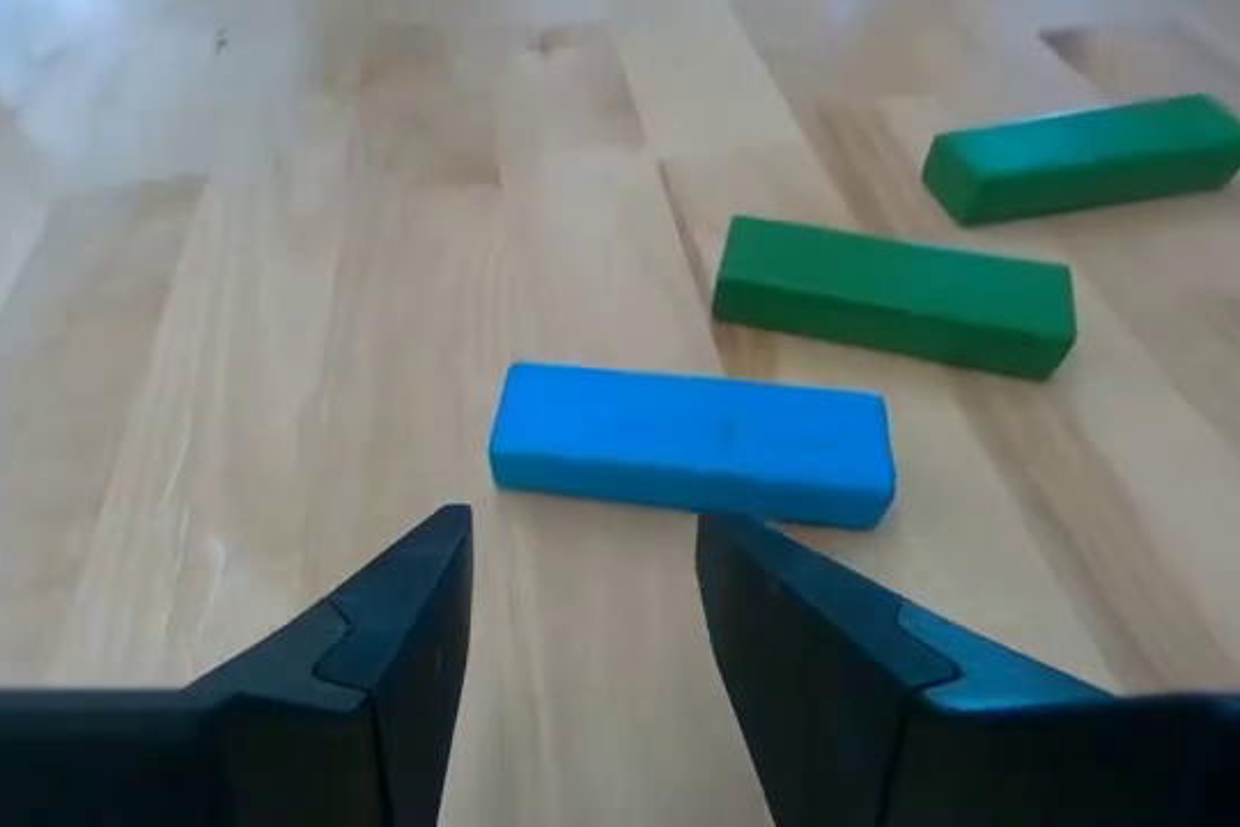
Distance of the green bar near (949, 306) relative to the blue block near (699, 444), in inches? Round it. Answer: 3 inches
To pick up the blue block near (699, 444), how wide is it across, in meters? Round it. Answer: 0.03 meters
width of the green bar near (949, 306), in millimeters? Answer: 25 millimeters
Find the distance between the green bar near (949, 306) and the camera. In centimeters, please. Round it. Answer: 16 centimeters
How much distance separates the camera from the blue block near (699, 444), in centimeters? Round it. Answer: 14 centimeters
